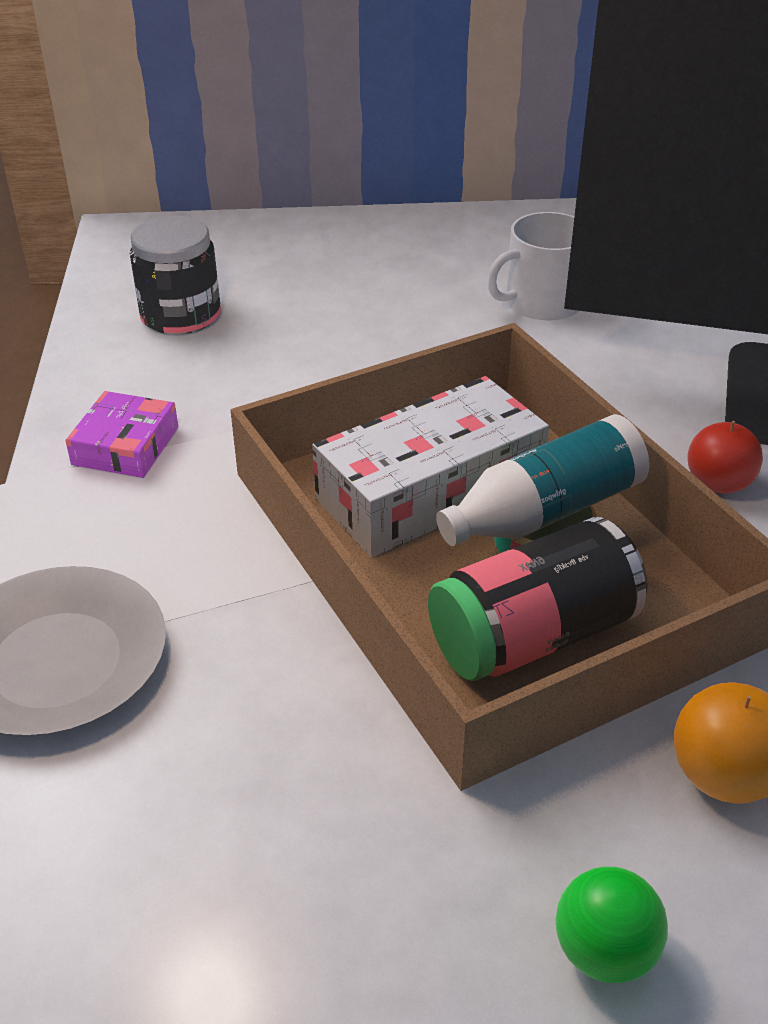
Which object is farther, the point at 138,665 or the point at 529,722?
the point at 138,665

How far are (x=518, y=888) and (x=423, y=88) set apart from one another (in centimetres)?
99.3

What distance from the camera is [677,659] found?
2.804 ft

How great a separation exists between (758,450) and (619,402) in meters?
0.177

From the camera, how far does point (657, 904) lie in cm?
68.8

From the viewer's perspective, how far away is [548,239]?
1311 millimetres

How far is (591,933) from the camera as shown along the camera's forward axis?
67.4 cm

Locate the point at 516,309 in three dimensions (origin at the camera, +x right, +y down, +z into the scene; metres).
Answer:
(0.147, -0.225, 1.293)

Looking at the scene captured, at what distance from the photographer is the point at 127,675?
881mm

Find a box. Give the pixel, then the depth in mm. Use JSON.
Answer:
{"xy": [419, 461], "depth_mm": 987}

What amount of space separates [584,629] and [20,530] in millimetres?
499

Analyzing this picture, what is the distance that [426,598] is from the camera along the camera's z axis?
954 mm

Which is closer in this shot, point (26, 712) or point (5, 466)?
point (26, 712)

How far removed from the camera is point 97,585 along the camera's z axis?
3.115 ft

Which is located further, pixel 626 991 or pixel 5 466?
pixel 5 466

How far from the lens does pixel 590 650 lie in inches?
35.82

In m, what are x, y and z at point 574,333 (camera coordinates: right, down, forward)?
(0.207, -0.194, 1.263)

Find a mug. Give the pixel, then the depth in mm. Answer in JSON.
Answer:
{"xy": [536, 266], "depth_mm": 1244}

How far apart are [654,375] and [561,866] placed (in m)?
0.595
